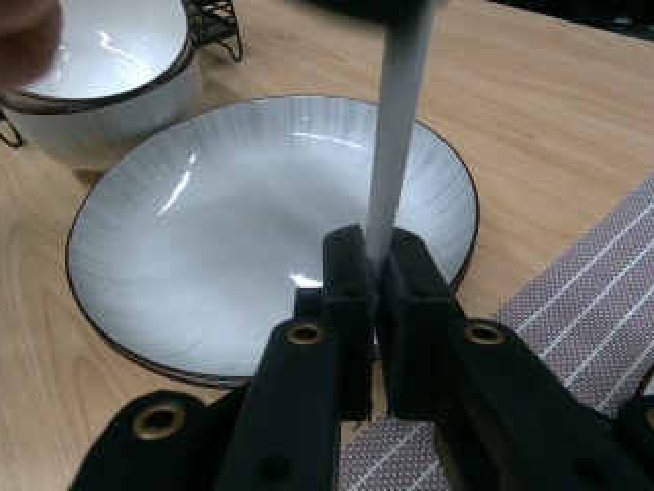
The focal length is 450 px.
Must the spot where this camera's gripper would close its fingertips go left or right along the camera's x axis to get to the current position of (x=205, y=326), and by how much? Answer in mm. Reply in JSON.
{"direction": "left", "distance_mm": 60}

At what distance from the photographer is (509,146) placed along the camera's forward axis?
280 mm

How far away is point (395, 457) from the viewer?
15.5 centimetres

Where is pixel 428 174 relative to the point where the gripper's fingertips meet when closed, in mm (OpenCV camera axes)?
(42, -41, 109)

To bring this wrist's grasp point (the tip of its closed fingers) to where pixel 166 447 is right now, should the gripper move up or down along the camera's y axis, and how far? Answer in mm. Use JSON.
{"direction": "down", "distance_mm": 17}

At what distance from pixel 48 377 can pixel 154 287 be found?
2.22 inches

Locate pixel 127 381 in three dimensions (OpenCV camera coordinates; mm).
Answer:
(-83, 56, 183)

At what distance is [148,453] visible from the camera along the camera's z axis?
4.9cm

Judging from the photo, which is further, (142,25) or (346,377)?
(142,25)

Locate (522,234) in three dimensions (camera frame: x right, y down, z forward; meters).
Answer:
(0.099, -0.006, 0.226)

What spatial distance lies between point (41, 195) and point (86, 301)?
151 millimetres

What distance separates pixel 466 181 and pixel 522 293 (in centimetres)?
5.6

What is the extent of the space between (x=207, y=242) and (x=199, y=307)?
4.0cm

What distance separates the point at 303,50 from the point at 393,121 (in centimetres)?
37.0

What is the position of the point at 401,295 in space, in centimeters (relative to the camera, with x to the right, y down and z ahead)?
(1.3, 0.9, 7.8)

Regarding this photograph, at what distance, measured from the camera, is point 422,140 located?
22.8cm

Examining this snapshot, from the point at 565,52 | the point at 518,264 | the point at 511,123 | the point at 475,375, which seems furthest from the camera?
the point at 565,52

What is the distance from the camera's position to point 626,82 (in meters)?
0.33

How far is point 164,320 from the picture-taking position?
0.19m

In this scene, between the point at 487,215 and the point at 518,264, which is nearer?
the point at 518,264

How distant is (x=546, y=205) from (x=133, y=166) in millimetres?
220

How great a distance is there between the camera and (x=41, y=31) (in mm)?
109

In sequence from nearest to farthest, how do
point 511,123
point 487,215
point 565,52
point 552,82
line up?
point 487,215
point 511,123
point 552,82
point 565,52

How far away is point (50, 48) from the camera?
11.4 centimetres

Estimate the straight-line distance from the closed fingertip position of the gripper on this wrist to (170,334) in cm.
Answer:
10.4

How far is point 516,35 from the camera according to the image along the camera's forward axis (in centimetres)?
39.8

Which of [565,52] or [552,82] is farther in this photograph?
[565,52]
